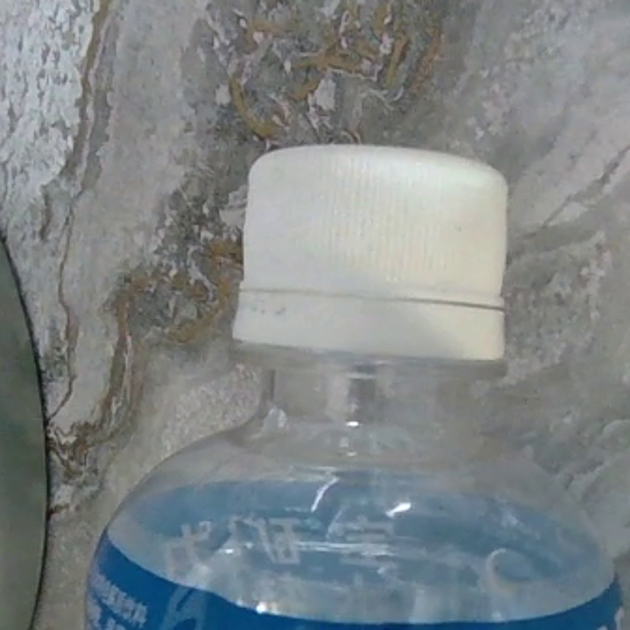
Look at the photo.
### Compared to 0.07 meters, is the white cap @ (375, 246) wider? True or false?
false

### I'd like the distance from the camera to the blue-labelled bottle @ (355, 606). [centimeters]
The camera is 6.2 centimeters from the blue-labelled bottle @ (355, 606).

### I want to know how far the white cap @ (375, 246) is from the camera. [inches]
That's 2.9 inches.

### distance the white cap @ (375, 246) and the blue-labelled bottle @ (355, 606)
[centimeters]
About 3.6 centimeters.

